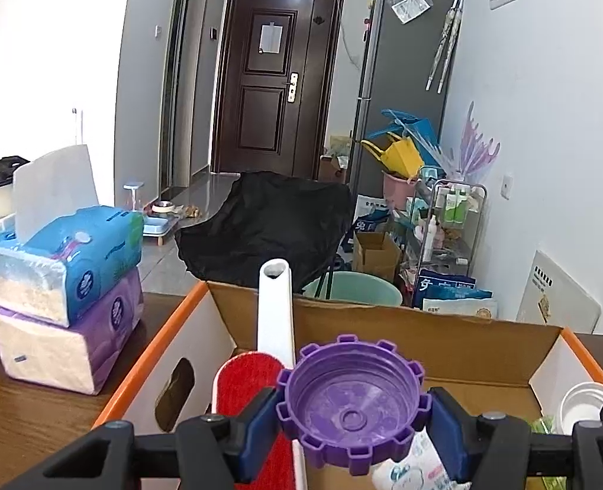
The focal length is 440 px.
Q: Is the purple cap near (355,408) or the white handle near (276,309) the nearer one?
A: the purple cap
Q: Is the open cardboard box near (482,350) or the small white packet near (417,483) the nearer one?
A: the small white packet
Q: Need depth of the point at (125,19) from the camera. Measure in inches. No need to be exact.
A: roughly 87 in
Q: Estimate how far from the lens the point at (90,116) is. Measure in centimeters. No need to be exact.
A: roughly 235 cm
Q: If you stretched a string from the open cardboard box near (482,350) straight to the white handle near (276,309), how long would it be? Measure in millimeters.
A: roughly 185 mm
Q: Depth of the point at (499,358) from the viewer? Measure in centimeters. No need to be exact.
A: roughly 36 cm
